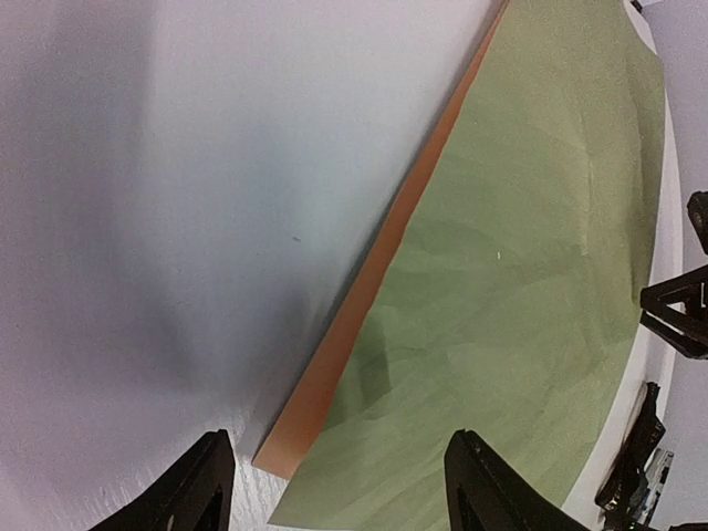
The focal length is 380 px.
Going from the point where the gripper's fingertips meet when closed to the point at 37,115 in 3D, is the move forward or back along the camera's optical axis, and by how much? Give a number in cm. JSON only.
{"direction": "back", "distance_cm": 1.8}

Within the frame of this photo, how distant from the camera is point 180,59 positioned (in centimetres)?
9.5

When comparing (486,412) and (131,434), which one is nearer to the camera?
(131,434)

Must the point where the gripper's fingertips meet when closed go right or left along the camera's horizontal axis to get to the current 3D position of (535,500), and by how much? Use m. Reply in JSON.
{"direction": "right", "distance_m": 0.037}

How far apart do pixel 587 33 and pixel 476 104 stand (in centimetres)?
19.2

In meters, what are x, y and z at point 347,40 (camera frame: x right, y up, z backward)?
(0.001, 0.080, -0.122)

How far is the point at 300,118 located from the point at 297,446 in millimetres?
109

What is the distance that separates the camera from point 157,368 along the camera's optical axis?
3.78 inches

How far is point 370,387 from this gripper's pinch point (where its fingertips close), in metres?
0.038

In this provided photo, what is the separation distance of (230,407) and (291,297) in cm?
4.0

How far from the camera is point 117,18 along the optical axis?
8.4cm

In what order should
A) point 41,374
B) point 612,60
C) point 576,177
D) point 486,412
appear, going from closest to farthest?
point 41,374 → point 486,412 → point 576,177 → point 612,60

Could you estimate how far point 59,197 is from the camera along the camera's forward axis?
0.266ft

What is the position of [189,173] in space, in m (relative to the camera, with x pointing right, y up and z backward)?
(-0.044, 0.024, -0.099)

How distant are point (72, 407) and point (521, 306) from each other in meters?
0.189

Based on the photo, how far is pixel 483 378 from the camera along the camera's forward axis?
0.525 feet

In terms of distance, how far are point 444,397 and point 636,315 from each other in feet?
0.862

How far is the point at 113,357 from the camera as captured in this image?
90mm

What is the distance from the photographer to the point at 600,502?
277 mm

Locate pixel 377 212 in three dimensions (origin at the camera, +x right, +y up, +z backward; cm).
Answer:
(1.2, 1.6, -13.0)

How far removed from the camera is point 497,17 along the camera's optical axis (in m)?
0.164

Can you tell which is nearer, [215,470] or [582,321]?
[215,470]

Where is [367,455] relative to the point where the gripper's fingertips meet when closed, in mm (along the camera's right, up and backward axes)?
(9, -24, -38)

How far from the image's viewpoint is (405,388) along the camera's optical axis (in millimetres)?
138

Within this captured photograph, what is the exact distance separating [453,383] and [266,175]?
0.112 m

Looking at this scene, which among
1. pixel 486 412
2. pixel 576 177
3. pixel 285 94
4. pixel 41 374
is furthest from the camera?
pixel 576 177

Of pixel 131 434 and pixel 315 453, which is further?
pixel 315 453
